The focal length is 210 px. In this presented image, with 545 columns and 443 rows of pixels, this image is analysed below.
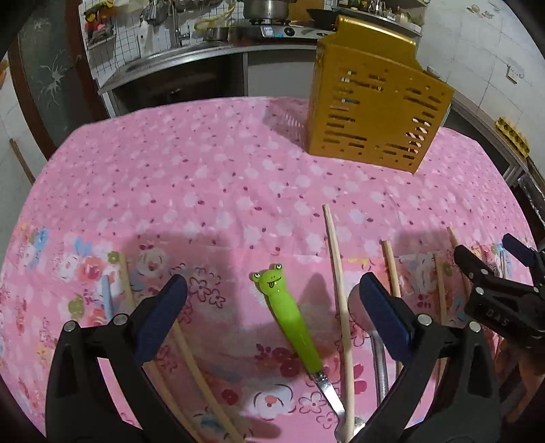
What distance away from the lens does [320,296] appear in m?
0.14

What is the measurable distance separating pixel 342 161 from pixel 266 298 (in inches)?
6.93

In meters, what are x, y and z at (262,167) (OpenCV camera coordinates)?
(-0.010, -0.051, 0.215)

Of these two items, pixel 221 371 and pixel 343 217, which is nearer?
pixel 221 371

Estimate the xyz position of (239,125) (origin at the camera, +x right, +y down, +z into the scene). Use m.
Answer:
(-0.045, -0.123, 0.263)

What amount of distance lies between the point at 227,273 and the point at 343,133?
18.0 cm

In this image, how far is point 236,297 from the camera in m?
0.14

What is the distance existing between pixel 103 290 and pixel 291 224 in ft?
0.58

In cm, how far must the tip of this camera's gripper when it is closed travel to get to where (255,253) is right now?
3.3

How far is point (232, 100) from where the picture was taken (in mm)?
309

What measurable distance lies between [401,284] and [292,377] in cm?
11.2

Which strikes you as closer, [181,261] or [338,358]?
[338,358]

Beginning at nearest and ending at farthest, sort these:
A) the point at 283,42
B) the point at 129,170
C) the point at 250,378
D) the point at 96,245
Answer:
the point at 250,378 → the point at 96,245 → the point at 129,170 → the point at 283,42

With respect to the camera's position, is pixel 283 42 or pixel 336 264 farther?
pixel 283 42

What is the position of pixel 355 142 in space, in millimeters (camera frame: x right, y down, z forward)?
(93, -84, 211)

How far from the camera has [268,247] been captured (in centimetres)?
16.4

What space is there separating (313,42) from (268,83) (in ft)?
1.14

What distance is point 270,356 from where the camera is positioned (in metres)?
0.12

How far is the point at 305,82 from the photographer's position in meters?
0.98

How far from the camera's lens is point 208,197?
0.622 feet

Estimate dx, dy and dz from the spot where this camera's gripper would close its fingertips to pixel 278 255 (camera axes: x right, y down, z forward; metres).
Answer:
(0.005, -0.005, 0.029)

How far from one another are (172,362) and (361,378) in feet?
0.43

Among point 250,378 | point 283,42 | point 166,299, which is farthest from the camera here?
point 283,42

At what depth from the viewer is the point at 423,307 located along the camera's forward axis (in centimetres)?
13.2

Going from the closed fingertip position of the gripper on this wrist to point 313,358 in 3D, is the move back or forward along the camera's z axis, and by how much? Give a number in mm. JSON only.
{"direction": "back", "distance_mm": 18}

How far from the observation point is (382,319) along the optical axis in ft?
0.26

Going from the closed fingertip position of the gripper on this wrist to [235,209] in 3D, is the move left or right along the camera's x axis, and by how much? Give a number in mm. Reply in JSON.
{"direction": "left", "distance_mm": 32}
